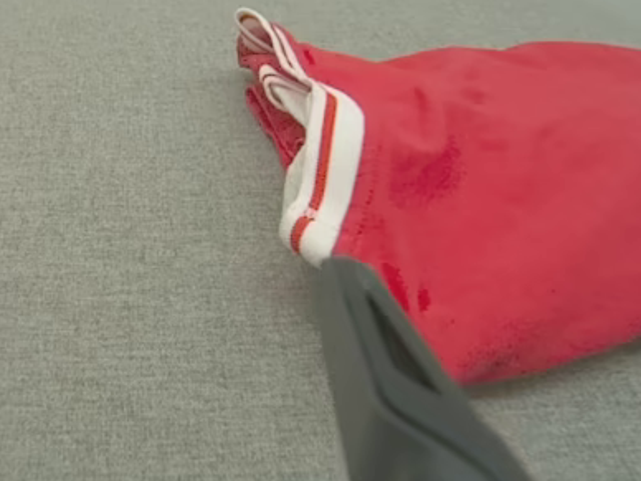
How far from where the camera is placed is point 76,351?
0.730ft

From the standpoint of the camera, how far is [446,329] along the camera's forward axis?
0.224 m

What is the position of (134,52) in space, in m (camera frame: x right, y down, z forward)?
(-0.085, -0.088, 0.369)

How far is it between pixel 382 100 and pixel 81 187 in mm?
106

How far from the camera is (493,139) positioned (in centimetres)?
27.2

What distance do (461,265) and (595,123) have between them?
0.076m

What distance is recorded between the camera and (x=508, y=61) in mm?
334

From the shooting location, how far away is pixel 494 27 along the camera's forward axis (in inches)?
17.65

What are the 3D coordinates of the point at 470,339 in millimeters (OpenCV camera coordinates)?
(37, 25, 225)

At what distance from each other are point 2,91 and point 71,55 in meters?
0.048

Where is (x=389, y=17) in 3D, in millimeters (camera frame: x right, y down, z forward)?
(34, -116, 442)

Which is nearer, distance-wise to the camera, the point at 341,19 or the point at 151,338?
the point at 151,338

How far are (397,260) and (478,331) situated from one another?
0.028 meters

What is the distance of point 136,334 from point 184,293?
22mm

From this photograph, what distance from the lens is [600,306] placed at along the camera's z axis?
9.77 inches

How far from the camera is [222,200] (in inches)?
11.22

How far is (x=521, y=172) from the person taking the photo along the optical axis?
0.874 feet

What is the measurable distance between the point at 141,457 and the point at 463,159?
13.5 cm

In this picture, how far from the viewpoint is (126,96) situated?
0.332 meters
